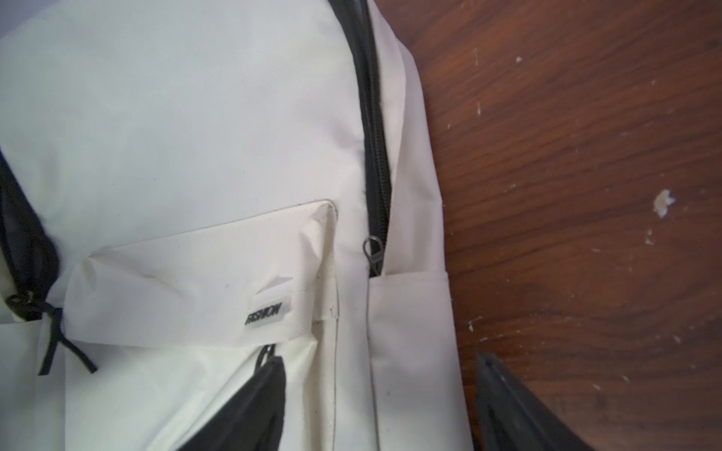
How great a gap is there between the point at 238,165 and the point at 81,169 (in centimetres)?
19.5

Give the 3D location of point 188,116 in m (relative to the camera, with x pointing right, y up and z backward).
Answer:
(-0.147, 0.084, -0.215)

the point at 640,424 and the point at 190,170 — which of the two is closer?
the point at 640,424

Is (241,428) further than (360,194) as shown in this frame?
No

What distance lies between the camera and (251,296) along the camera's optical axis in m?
0.16

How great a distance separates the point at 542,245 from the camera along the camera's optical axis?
141mm

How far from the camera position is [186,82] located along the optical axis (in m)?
0.22

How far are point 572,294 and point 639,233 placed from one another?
0.04m

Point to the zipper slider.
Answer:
[371, 249]

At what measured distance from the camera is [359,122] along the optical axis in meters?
0.16

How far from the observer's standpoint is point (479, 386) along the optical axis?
0.09 meters

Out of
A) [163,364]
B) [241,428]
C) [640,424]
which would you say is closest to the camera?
[241,428]

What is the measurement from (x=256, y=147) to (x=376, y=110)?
0.10 meters

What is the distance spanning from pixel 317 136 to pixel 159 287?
167 mm

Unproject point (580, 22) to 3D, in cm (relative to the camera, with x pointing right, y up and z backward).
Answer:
(13.0, 11.0, -14.9)

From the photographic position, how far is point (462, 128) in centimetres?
16.7

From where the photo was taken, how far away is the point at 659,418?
0.11m

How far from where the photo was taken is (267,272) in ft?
0.53
